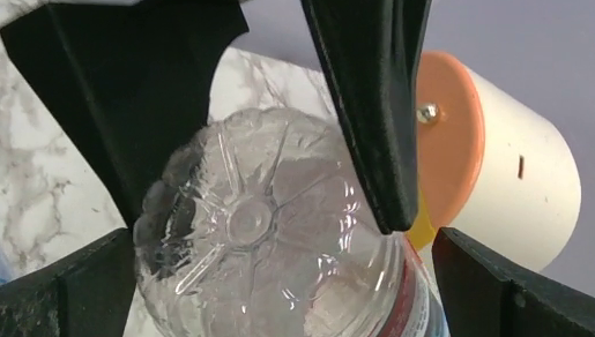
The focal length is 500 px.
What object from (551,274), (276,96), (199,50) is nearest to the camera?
(199,50)

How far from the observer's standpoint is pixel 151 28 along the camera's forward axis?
15.3 centimetres

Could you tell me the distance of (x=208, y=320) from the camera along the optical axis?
0.118 m

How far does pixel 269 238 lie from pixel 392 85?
4.4cm

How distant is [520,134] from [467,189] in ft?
0.322

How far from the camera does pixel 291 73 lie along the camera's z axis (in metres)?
0.764

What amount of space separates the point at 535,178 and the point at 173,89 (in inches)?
16.18

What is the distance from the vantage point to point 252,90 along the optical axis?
2.256 feet

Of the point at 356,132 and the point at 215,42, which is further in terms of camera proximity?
the point at 215,42

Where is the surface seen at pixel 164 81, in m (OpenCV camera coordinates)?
(-0.040, -0.026, 0.152)

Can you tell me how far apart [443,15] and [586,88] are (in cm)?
26.7

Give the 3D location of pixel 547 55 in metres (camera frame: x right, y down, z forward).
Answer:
(0.327, -0.147, 0.648)

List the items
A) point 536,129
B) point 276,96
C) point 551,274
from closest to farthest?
point 536,129, point 551,274, point 276,96

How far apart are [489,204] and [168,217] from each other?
371mm

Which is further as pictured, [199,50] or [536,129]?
[536,129]

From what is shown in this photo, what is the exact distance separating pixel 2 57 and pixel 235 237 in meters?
0.486

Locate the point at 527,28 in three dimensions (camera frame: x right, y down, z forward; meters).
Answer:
(0.313, -0.191, 0.674)

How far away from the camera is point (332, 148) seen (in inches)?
4.62

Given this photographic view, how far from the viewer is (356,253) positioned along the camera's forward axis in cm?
11.4

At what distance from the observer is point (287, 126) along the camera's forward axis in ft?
0.398

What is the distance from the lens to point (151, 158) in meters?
0.139

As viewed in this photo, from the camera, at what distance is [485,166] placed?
42.8cm

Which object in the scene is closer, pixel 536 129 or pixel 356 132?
pixel 356 132
